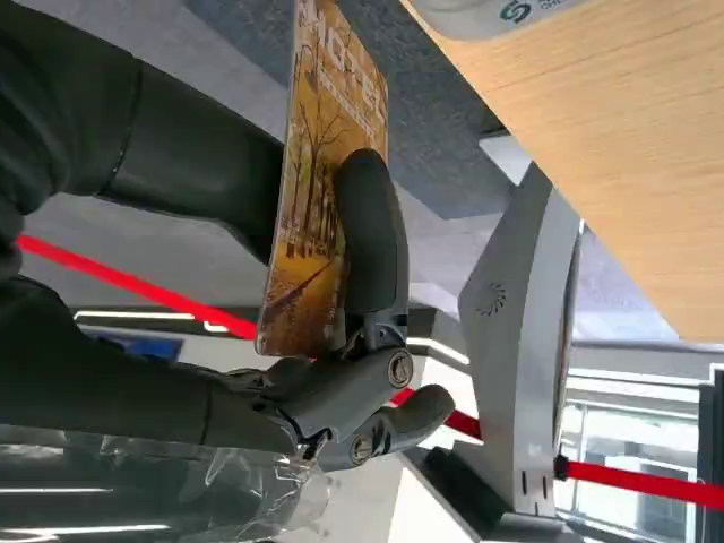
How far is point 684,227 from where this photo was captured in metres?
0.302

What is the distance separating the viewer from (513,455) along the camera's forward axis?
1.080 m

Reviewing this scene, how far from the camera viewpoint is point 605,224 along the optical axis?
12.66 inches

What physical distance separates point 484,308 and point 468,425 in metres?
0.302

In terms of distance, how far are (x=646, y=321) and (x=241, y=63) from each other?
99.14 inches

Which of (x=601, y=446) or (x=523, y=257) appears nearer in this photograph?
(x=523, y=257)

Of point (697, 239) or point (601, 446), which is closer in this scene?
point (697, 239)

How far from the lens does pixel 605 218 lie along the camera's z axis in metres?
0.316

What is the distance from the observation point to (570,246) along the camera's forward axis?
1391 mm

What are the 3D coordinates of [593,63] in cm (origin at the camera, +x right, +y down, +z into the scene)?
(9.8, -8.8, 20.5)

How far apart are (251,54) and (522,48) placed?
1417 millimetres

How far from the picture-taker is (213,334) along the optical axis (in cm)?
604.8

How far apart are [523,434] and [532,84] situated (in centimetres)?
105.8

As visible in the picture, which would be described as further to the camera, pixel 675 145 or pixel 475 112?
pixel 475 112

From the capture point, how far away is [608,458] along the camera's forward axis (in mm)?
3571

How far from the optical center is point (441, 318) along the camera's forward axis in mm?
3548

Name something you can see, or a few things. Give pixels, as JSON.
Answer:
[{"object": "reader", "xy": [492, 10]}, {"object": "yellow printed card", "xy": [318, 192]}]

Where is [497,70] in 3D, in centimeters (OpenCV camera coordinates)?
(6.1, -9.1, 22.0)
